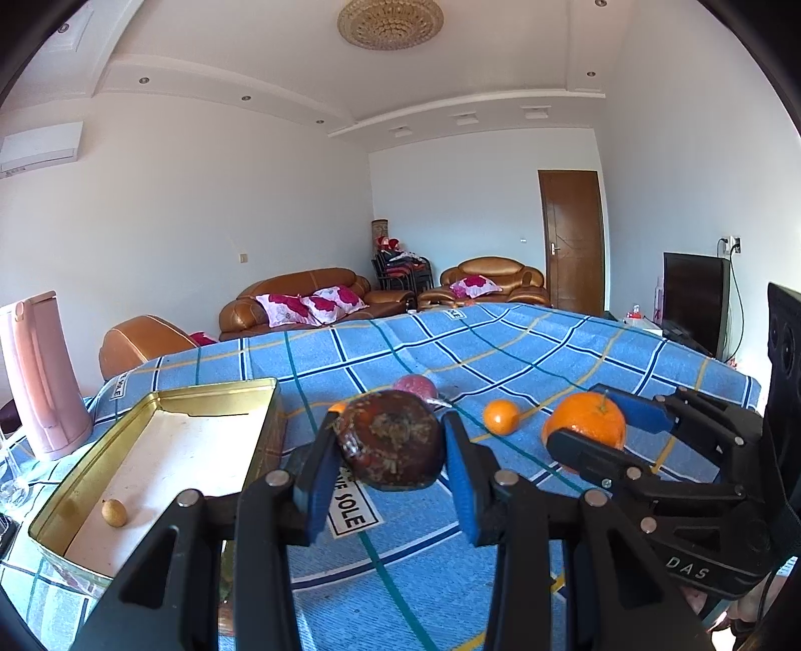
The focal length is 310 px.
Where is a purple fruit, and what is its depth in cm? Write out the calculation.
Pixel: (415, 380)
Endpoints: (399, 379), (438, 393)
Apparent span = √((438 - 399)² + (393 - 379)²) = 41 px
True span ≈ 4.3 cm
Depth = focal length · true span / apparent span = 310 · 4.3 / 41 = 32.5 cm
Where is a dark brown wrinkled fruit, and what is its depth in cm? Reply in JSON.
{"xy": [390, 437], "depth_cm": 9.6}
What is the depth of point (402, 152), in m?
4.093
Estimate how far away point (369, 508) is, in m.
0.201
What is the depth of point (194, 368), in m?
0.402
